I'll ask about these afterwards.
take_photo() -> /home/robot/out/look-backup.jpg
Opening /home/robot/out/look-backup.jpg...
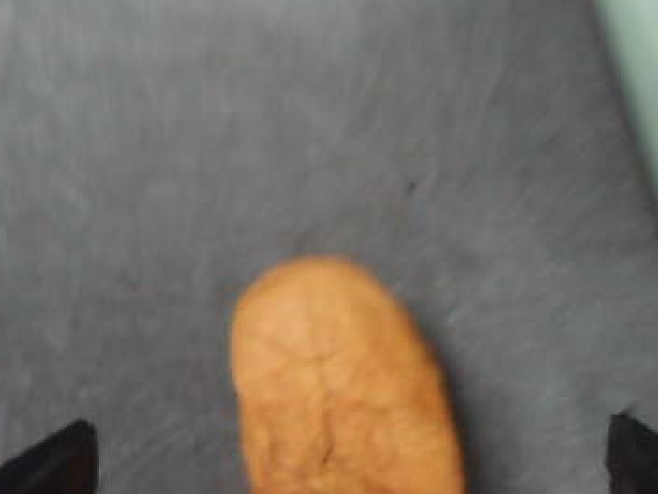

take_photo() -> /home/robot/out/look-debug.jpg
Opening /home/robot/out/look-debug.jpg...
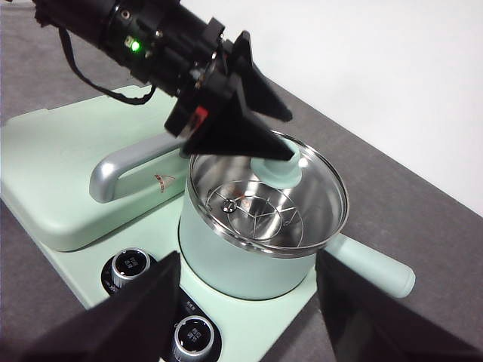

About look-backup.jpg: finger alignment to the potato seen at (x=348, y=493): 0cm to the left, 5cm down
